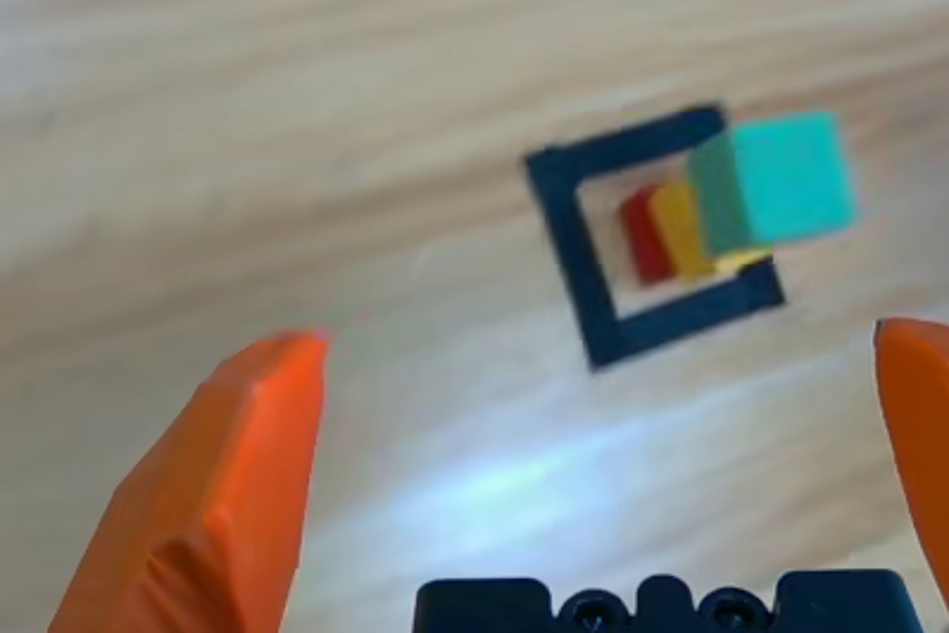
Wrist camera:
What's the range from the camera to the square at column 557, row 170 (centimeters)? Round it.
around 42 centimeters
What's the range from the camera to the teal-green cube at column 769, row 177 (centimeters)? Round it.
around 34 centimeters
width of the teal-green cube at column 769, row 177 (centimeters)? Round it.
around 6 centimeters
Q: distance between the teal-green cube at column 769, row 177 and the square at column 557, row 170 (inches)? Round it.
around 4 inches
